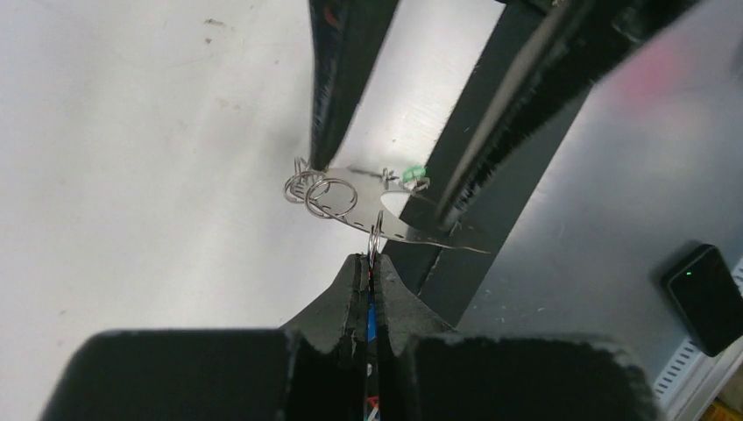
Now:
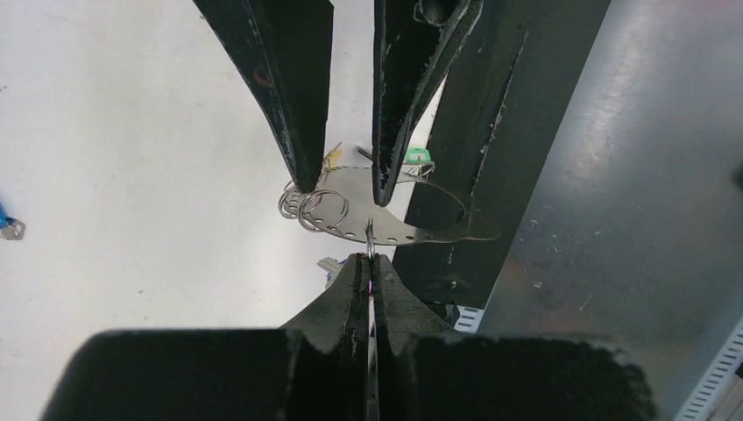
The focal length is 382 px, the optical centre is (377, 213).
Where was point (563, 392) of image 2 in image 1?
on the gripper
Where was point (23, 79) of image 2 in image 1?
out of view
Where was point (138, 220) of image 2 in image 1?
[79, 235]
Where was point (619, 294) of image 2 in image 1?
hidden
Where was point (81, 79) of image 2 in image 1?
[48, 73]
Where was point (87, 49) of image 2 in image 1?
[65, 44]
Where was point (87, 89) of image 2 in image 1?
[53, 84]
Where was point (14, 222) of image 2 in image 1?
out of view
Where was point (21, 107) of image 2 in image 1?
out of view
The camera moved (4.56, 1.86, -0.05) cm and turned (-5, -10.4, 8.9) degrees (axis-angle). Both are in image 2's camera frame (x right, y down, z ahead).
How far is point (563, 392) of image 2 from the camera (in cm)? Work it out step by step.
In image 1: it moves with the camera, so can't triangulate
Depth: about 3.0 cm
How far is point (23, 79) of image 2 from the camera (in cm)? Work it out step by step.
In image 1: out of view, so can't triangulate
Depth: about 35.3 cm
